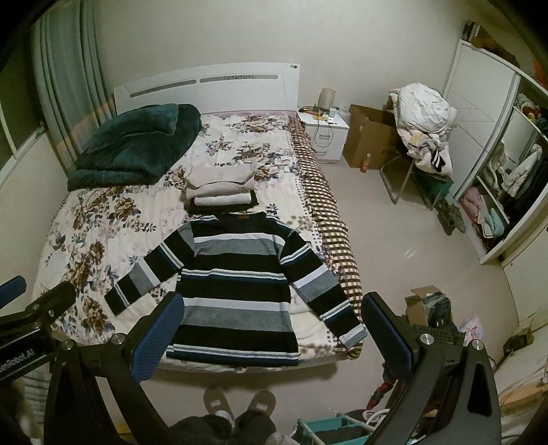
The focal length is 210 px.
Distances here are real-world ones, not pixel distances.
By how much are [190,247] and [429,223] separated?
1.966 metres

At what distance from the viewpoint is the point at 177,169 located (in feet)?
3.461

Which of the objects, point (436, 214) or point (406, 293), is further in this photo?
point (436, 214)

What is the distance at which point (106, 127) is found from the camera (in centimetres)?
96.1

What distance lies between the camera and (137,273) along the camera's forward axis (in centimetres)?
67.9

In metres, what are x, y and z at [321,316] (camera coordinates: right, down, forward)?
(0.162, 0.283, 0.658)

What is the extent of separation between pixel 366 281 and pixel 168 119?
1636mm

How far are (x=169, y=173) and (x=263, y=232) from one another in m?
0.664

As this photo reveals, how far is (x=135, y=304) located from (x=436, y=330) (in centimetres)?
144.5

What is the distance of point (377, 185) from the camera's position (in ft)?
5.905

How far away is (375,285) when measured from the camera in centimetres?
120.5

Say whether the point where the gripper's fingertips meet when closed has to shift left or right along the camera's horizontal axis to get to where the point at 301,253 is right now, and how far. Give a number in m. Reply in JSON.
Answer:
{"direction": "right", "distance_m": 0.100}

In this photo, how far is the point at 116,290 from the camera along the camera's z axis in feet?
2.057

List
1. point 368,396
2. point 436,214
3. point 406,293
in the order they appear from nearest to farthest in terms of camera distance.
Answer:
1. point 368,396
2. point 406,293
3. point 436,214

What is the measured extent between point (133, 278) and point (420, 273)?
174.0 centimetres

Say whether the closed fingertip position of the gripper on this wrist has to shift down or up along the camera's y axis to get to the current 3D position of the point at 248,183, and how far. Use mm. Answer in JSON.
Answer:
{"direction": "up", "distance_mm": 233}

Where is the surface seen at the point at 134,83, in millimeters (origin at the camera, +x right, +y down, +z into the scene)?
(-1221, -1308, 1204)

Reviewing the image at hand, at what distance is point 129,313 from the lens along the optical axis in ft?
1.968

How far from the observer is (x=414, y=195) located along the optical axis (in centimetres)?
178.7

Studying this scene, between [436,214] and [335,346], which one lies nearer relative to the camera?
[335,346]

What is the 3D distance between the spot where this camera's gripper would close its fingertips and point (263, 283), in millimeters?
595

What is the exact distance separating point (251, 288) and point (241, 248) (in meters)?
0.158

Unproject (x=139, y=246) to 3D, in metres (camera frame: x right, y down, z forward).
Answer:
(-0.560, 0.060, 0.762)

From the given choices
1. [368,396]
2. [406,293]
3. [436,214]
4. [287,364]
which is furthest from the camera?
[436,214]

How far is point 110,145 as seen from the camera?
0.954 metres

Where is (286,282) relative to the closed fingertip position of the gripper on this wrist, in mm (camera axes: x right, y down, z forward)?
(45, 134, 584)

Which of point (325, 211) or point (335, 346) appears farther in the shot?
point (325, 211)
